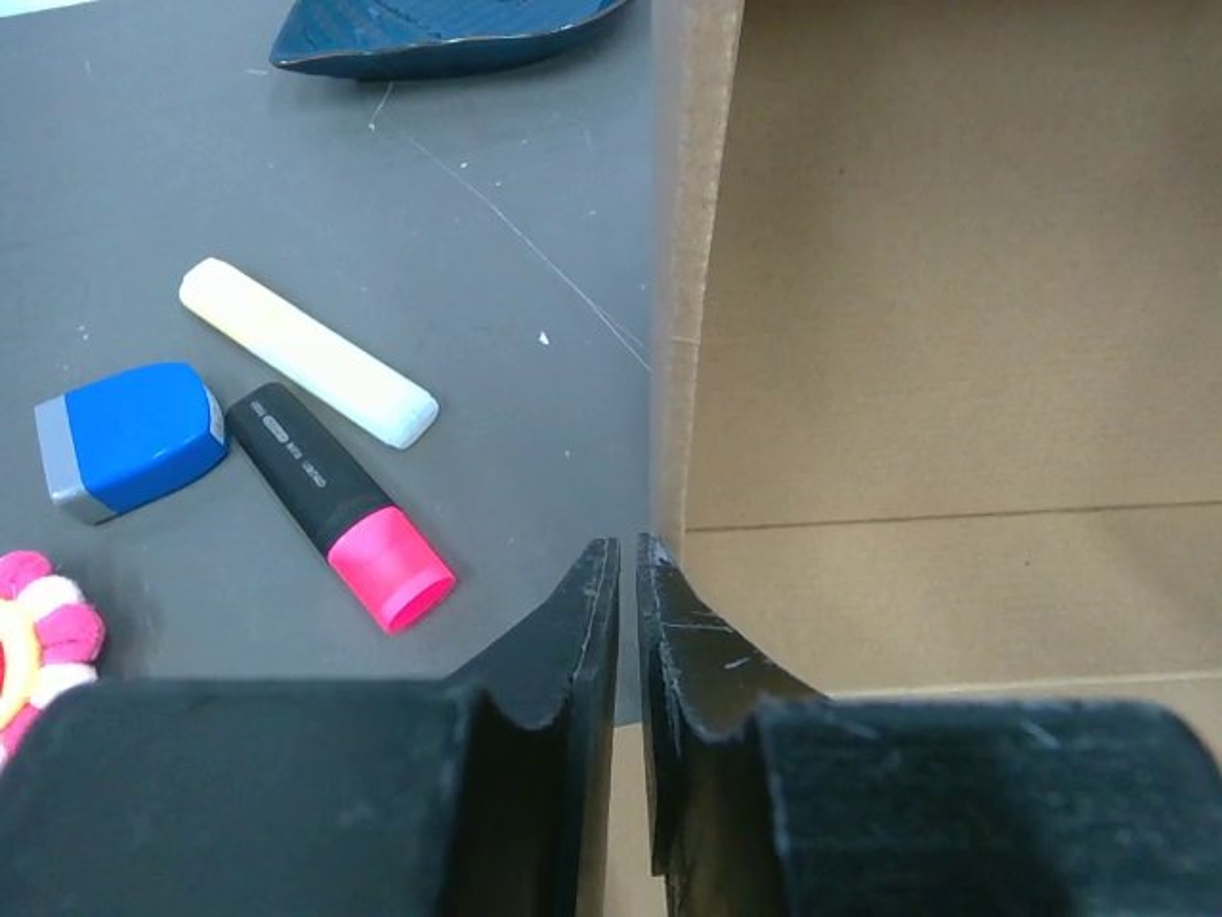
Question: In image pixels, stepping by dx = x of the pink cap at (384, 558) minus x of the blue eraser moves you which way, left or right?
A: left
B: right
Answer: B

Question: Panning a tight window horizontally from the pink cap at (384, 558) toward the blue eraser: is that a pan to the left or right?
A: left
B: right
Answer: A

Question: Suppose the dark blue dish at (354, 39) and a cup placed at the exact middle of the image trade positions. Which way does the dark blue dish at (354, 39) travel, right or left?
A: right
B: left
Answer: A

